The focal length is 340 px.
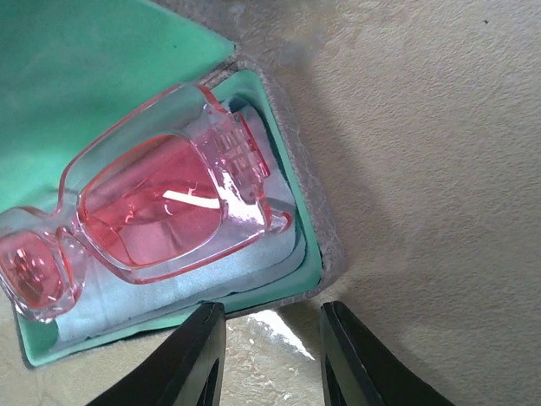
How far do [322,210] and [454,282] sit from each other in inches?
1.47

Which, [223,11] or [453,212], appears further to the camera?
[223,11]

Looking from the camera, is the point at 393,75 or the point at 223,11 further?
the point at 223,11

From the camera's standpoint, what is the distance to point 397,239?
88mm

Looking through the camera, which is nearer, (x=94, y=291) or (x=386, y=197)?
(x=386, y=197)

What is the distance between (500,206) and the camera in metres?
0.076

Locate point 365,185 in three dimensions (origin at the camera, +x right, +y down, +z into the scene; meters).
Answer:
(0.026, -0.005, 0.092)

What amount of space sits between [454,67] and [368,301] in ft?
0.207

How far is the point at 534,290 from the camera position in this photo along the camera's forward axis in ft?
0.240

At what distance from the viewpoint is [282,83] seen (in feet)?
0.345

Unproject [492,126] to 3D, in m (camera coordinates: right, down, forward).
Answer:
(0.051, -0.018, 0.077)

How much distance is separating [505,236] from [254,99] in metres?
0.074

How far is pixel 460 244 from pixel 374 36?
5.8 cm

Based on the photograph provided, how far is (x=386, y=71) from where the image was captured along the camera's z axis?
0.293ft

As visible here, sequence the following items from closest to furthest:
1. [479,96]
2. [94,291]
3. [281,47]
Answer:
[479,96] < [281,47] < [94,291]

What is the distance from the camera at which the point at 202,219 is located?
0.315ft

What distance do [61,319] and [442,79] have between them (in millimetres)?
171

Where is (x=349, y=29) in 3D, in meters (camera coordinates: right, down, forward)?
(0.022, -0.048, 0.094)

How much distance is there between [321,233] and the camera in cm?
9.4

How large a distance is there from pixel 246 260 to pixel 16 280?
10.6 centimetres

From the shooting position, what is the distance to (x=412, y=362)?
0.283 ft

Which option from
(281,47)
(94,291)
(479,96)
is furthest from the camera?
(94,291)

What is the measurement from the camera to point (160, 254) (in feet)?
0.346
